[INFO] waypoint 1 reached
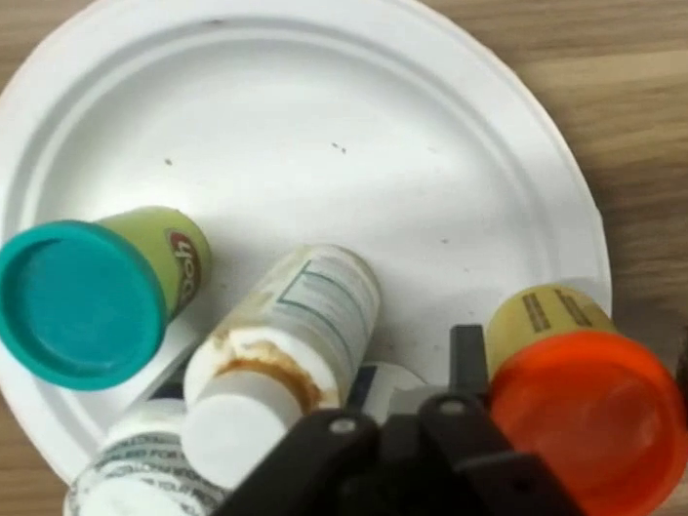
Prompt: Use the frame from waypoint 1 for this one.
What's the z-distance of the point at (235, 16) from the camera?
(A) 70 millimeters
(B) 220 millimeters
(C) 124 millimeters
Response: (B)

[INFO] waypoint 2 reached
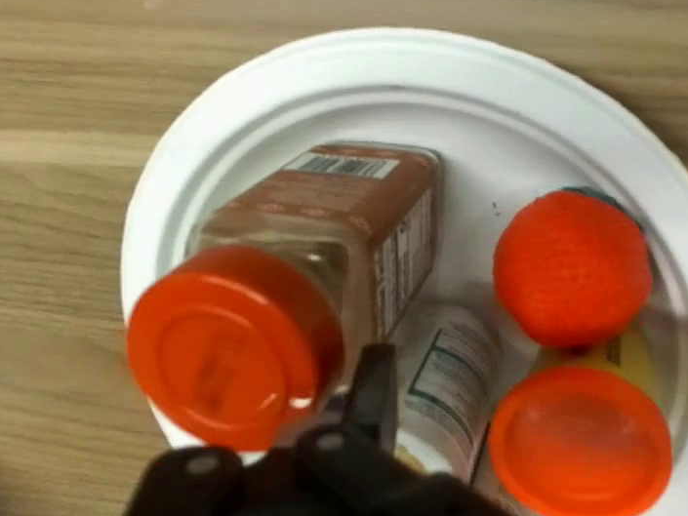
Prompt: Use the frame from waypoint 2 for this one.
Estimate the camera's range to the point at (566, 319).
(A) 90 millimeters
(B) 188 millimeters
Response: (B)

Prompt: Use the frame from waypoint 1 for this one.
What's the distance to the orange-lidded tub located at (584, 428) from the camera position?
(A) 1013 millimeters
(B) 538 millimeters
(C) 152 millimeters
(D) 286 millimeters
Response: (C)

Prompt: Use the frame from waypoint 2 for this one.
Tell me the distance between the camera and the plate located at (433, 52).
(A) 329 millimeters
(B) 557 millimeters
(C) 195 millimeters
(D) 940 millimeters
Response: (C)

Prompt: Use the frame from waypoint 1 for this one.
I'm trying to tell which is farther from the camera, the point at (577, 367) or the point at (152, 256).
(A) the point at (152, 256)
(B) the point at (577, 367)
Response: (A)

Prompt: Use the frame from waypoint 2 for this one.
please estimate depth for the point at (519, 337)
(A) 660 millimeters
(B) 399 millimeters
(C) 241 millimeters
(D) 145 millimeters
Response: (C)

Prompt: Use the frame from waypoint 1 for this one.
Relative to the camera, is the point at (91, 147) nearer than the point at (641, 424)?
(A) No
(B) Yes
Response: (A)

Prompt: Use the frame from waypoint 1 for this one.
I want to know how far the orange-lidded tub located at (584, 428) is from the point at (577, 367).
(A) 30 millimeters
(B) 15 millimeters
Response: (B)

